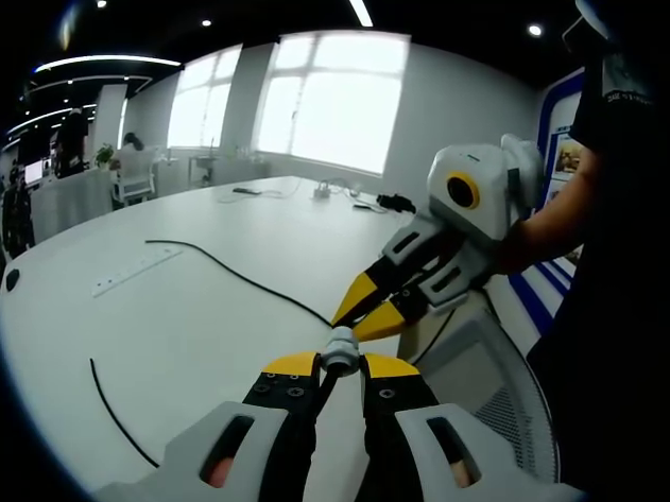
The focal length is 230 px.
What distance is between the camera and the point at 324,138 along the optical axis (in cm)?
241.2

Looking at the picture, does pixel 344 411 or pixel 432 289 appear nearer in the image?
pixel 432 289

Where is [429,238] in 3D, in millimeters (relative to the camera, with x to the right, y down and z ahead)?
(78, -11, 175)

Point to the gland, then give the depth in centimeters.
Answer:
[338,349], 10.5 centimeters

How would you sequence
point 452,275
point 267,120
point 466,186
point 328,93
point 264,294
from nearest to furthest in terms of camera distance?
point 466,186 → point 452,275 → point 264,294 → point 328,93 → point 267,120

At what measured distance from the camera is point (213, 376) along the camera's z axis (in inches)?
9.60

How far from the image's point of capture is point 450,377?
9.63 inches

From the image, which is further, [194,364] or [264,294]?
[264,294]

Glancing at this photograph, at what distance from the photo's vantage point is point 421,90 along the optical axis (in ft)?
5.933

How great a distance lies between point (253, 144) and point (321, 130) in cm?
99.8

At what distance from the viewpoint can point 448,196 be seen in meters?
0.147

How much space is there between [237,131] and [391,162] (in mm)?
2192

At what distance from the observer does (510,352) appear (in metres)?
0.176

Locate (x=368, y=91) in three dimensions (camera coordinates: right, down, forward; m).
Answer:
(0.368, -1.779, 2.033)

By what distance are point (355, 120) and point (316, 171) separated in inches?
29.80

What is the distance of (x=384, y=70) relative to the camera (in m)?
1.867

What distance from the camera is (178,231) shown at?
1.970 feet

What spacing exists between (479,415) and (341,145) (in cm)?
261.9
